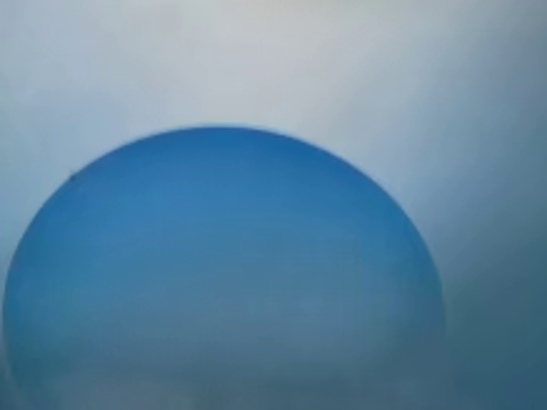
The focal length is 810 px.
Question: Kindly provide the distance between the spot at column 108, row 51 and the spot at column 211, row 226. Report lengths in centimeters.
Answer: Around 1.9 cm

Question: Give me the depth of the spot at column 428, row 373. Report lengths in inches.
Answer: Around 3.3 in

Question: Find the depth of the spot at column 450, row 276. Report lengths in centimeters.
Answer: Around 8.0 cm

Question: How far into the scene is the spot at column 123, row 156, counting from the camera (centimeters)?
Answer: Around 7.5 cm

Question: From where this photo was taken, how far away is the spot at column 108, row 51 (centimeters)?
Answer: Around 7.2 cm

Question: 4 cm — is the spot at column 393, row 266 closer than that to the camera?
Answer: No

